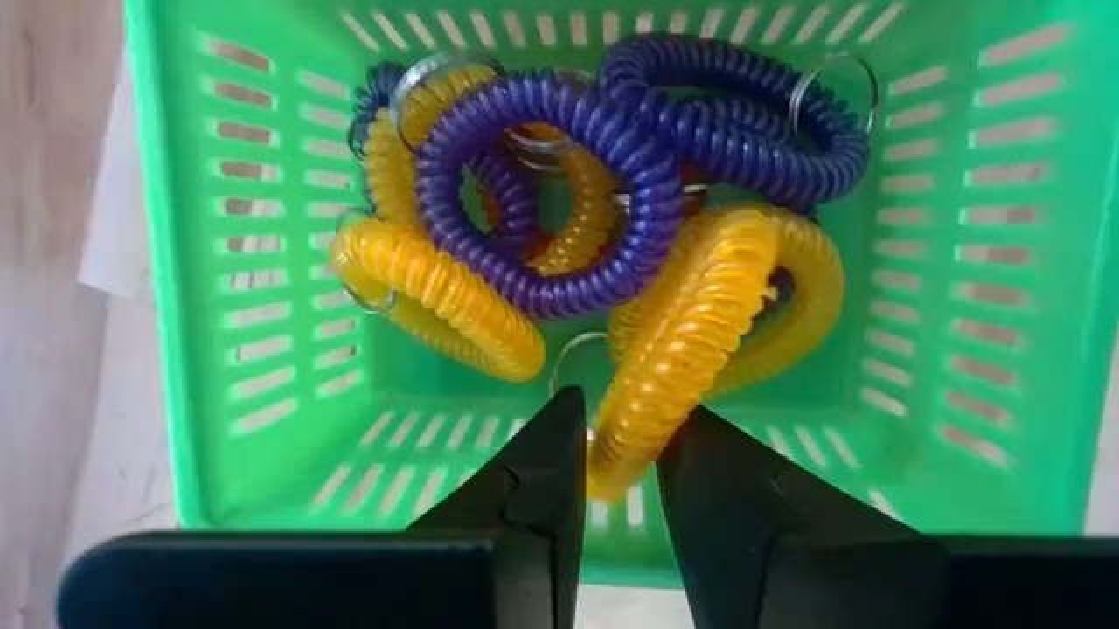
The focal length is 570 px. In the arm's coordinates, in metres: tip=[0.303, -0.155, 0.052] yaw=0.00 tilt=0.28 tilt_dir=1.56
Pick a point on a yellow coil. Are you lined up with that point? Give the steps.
Yellow coil: pixel (689, 350)
Where the gripper would land: (615, 417)
Error right in the picture ≈ 0.010 m
Error up in the picture ≈ 0.015 m
Picture right, in the arm's axes = (cos(yaw), sin(yaw)) = (cos(0.00), sin(0.00)) = (1.000, 0.000)
Picture up, in the arm's axes = (-sin(yaw), cos(yaw)) = (0.000, 1.000)
Move = error right × picture right + error up × picture up = 0.010 × (1.000, 0.000) + 0.015 × (0.000, 1.000) = (0.010, 0.015) m
New position = tip + move = (0.303, -0.155) + (0.010, 0.015) = (0.313, -0.140) m
Distance to move = √(0.010² + 0.015²) = 0.018 m
Lined up (within 0.02 m)? 0.018 < 0.02, so yes
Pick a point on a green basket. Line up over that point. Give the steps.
Green basket: pixel (979, 262)
Where the gripper would land: (615, 417)
Error right in the picture ≈ 0.066 m
Error up in the picture ≈ 0.029 m
Picture right, in the arm's axes = (cos(yaw), sin(yaw)) = (cos(0.00), sin(0.00)) = (1.000, 0.000)
Picture up, in the arm's axes = (-sin(yaw), cos(yaw)) = (0.000, 1.000)
Move = error right × picture right + error up × picture up = 0.066 × (1.000, 0.000) + 0.029 × (0.000, 1.000) = (0.066, 0.029) m
New position = tip + move = (0.303, -0.155) + (0.066, 0.029) = (0.369, -0.126) m
Distance to move = √(0.066² + 0.029²) = 0.072 m
Already lined up (within 0.02 m)? 0.072 ≥ 0.02, so no
